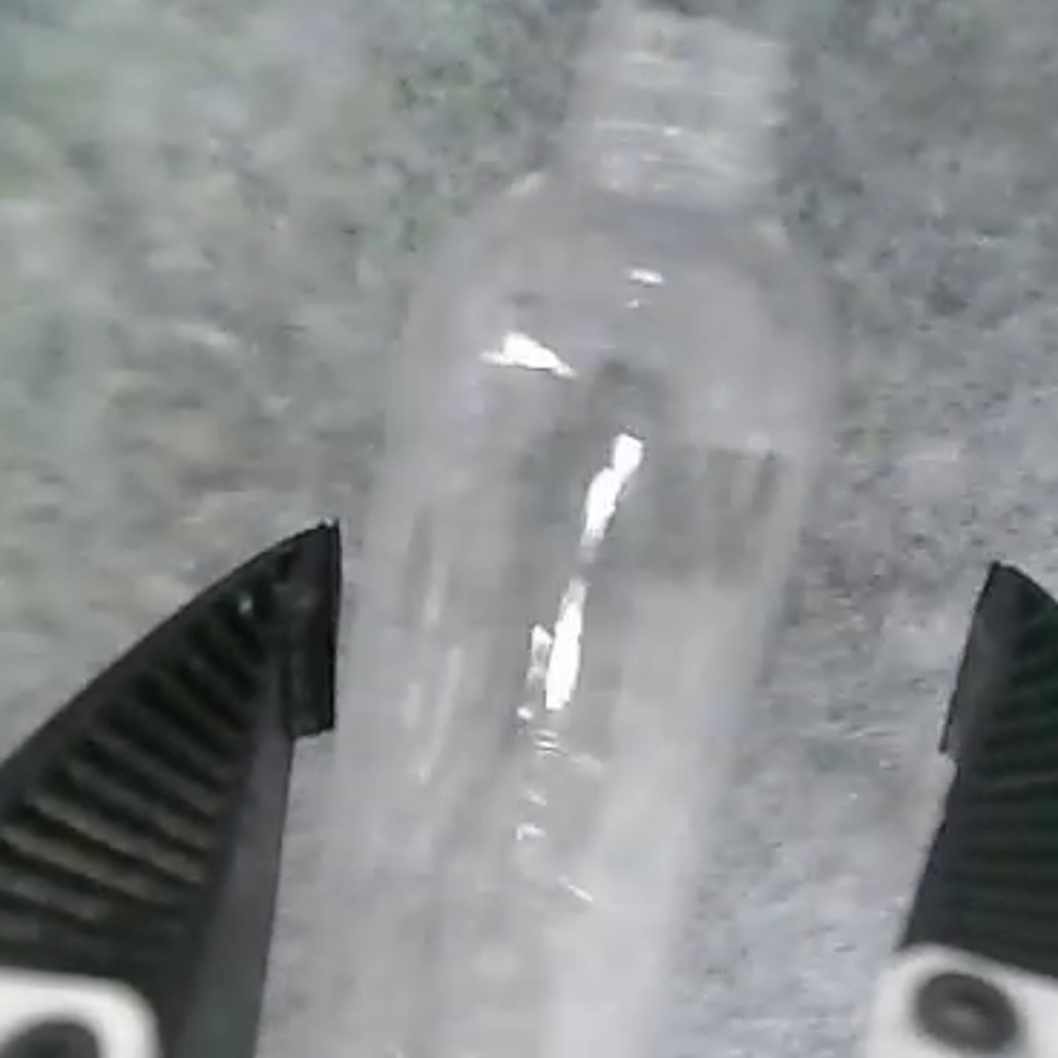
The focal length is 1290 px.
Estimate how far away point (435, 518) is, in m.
0.144
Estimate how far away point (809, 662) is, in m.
0.161
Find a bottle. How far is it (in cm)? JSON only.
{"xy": [613, 383], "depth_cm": 13.8}
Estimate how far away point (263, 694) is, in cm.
10.8
